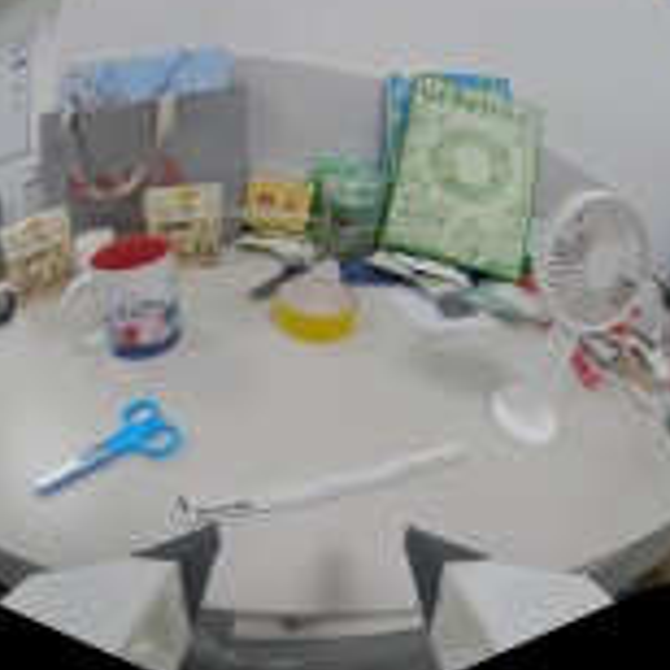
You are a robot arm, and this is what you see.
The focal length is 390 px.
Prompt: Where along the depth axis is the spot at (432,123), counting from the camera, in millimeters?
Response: Roughly 475 millimeters from the viewpoint.

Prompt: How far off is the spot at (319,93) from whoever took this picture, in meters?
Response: 0.523 meters from the camera.

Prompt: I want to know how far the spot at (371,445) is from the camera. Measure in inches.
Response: About 10.7 inches.

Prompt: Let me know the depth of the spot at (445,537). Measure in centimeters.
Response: It's roughly 21.4 centimeters from the lens.

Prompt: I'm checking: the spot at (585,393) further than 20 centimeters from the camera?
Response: yes

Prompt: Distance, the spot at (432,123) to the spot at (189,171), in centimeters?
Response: Straight line: 34.8 centimeters.

